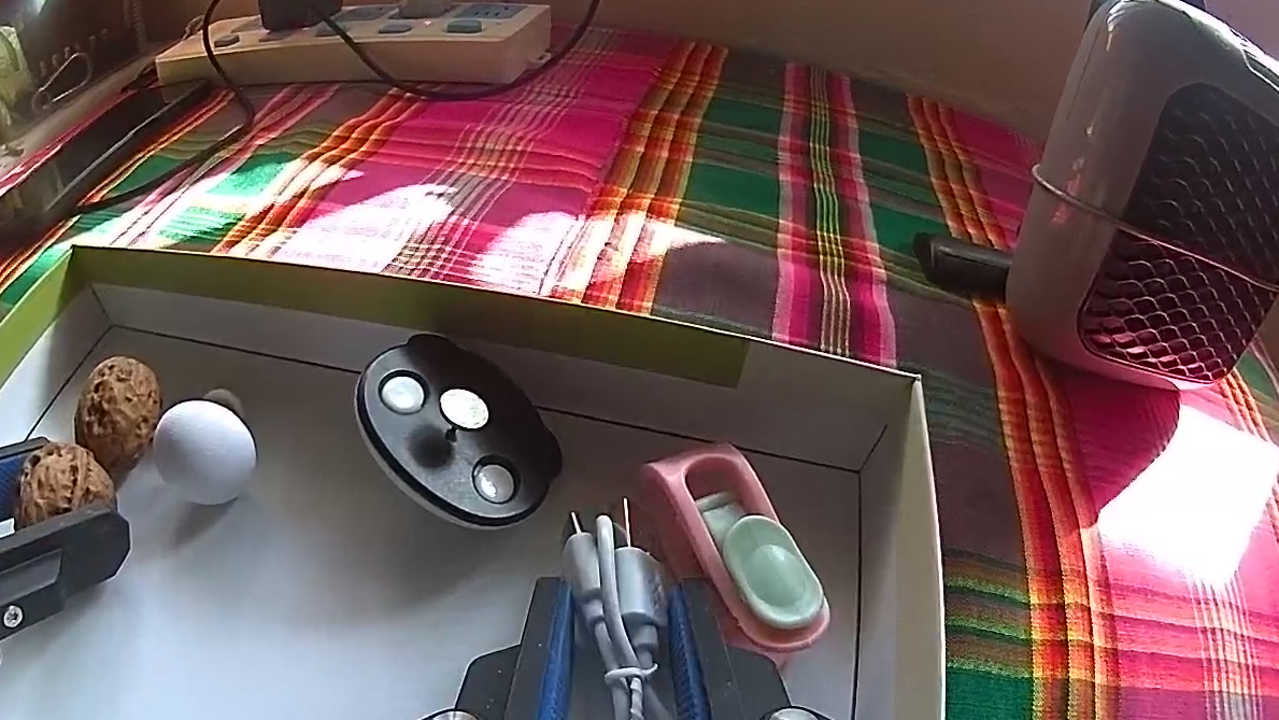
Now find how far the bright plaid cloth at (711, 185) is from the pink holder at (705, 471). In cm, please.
I get 15.4 cm.
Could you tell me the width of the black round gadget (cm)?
About 4.6 cm, judging by the image.
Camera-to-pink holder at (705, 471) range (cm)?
Around 13.0 cm.
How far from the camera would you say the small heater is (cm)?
The camera is 13.9 cm from the small heater.
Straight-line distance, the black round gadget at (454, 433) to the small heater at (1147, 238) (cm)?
19.4 cm
